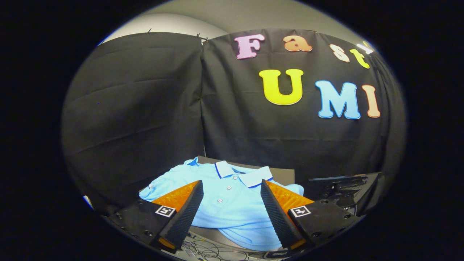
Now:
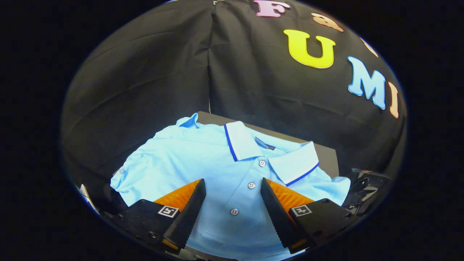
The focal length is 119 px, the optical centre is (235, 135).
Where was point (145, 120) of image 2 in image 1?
[151, 160]
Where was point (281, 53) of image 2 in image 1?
[259, 97]
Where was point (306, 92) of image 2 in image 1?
[283, 129]
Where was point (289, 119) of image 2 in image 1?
[273, 155]
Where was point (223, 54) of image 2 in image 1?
[213, 106]
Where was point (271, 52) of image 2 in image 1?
[250, 100]
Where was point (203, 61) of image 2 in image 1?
[197, 111]
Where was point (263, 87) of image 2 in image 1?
[247, 131]
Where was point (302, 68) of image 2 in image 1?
[277, 108]
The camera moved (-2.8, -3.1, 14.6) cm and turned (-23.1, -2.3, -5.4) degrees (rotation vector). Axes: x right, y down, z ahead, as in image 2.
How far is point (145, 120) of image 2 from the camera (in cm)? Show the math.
Match in image 1: (151, 160)
Lens distortion: too large to triangulate
Depth ≈ 51.8 cm
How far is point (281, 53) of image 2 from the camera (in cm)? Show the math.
Match in image 1: (259, 97)
Lens distortion: too large to triangulate
Depth ≈ 48.0 cm
